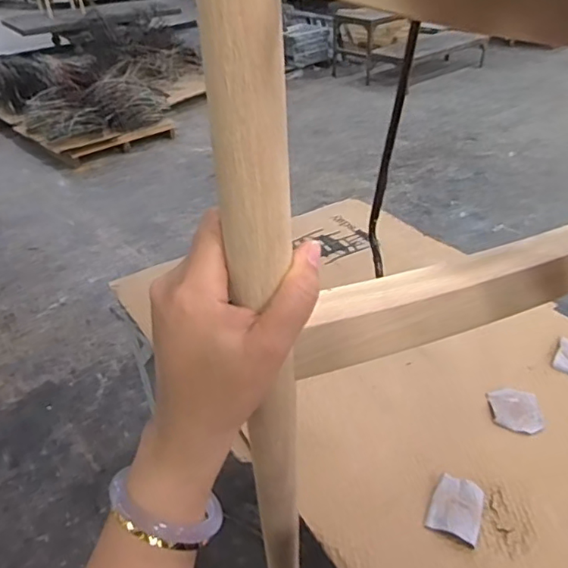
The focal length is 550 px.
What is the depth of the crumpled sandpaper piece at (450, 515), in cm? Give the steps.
Edge pixels: (466, 479), (450, 535)
Real size ≈ 11.1 cm
Size in the image = √((466 − 450)² + (535 − 479)²) = 58 px
Depth = focal length × real size / size in the image = 550 × 11.1 / 58 = 105.3 cm
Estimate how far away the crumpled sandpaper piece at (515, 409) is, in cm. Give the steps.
Edge pixels: (490, 412), (541, 412)
Real size ≈ 11.6 cm
Size in the image = 541 − 490 = 51 px
Depth = focal length × real size / size in the image = 550 × 11.6 / 51 = 125.1 cm
